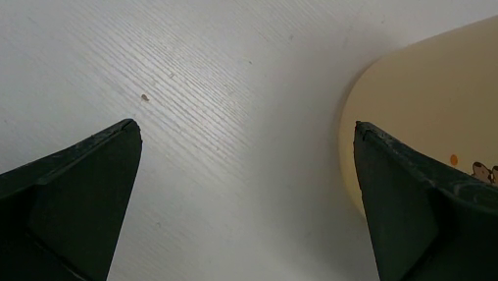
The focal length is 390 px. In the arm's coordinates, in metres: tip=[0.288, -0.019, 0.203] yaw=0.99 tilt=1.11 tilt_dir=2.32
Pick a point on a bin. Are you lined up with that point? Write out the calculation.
Bin: pixel (483, 92)
Going straight down, the gripper lands at: (153, 140)
Error right in the picture ≈ 0.162 m
Error up in the picture ≈ 0.028 m
Picture right, in the arm's axes = (cos(yaw), sin(yaw)) = (cos(0.99), sin(0.99)) = (0.549, 0.836)
Picture up, in the arm's axes = (-sin(yaw), cos(yaw)) = (-0.836, 0.549)
Move = error right × picture right + error up × picture up = 0.162 × (0.549, 0.836) + 0.028 × (-0.836, 0.549) = (0.066, 0.151) m
Goal = tip + move = (0.288, -0.019) + (0.066, 0.151) = (0.354, 0.132) m
Length of the move = √(0.066² + 0.151²) = 0.165 m
Lined up (within 0.02 m)? 0.165 ≥ 0.02, so no
